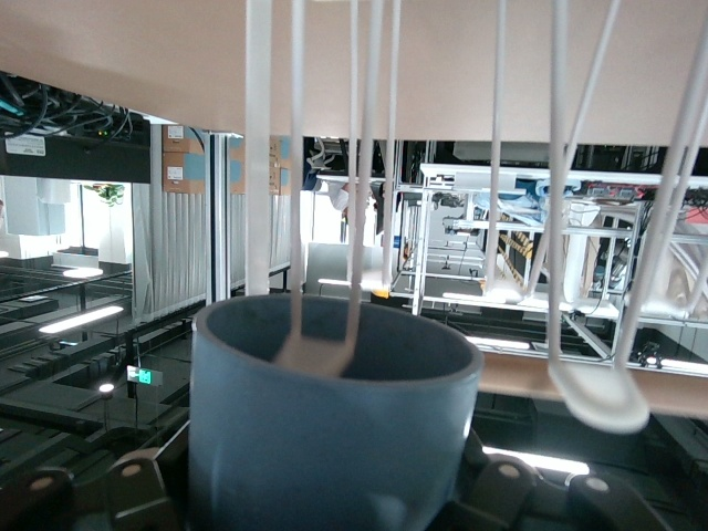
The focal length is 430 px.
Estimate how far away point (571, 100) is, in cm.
44.2
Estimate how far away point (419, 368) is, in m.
0.14
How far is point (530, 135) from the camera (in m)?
0.68
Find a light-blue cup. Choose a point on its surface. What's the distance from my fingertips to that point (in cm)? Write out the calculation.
Where the fingertips would meet: at (330, 432), depth ~ 16.4 cm
Light-blue cup: at (295, 450), depth ~ 8.5 cm
Forward = object depth - fingertip depth = 8.5 - 16.4 = -7.9 cm
Right of the fingertips ~ -0.2 cm
Down from the fingertips ~ -2.6 cm
Straight-line distance = sqrt(forward**2 + right**2 + down**2) = sqrt((-7.9)**2 + (-0.2)**2 + (-2.6)**2) = 8.3 cm
